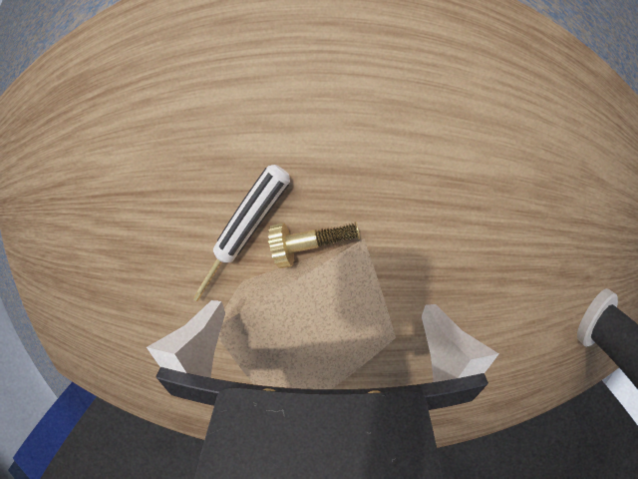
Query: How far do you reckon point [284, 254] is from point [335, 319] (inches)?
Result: roughly 2.4 in
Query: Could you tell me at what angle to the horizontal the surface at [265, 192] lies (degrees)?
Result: roughly 7 degrees
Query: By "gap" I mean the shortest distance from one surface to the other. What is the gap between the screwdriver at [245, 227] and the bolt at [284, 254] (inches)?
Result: roughly 0.3 in
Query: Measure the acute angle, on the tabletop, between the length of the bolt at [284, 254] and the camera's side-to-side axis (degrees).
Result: roughly 13 degrees
